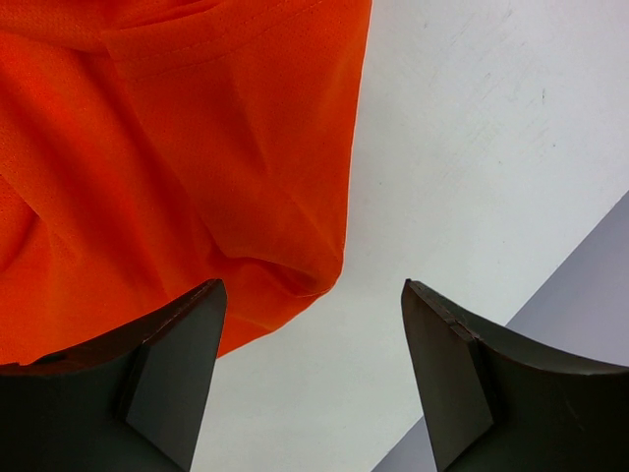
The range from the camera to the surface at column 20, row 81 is 13.9 centimeters.
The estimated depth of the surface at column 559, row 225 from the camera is 33.4 centimeters.
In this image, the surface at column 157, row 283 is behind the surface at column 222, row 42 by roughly 3.6 centimeters.
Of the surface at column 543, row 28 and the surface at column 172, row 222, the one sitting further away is the surface at column 543, row 28.
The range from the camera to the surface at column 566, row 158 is 29.1 centimeters.
